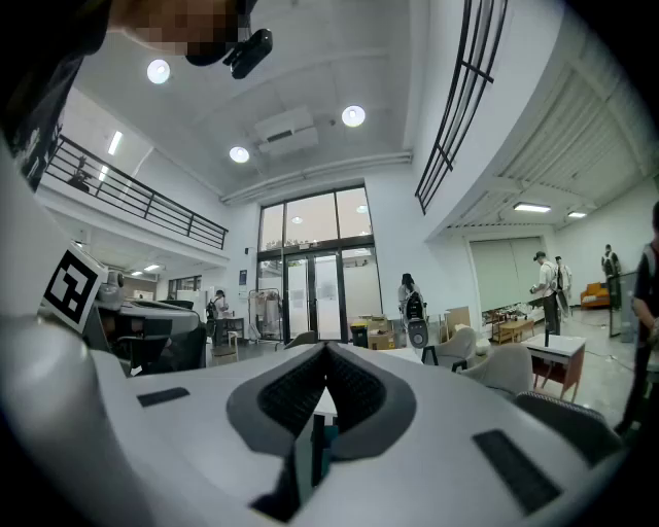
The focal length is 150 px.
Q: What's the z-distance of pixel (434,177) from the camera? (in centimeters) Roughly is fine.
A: 251 cm
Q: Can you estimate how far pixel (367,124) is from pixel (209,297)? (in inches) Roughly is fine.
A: 246 in
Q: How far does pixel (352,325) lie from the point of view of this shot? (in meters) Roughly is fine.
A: 3.34 m
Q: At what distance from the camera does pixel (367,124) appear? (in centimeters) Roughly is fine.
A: 282 cm
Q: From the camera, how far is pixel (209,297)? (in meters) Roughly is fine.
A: 3.92 m
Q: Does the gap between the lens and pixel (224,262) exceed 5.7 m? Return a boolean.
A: false
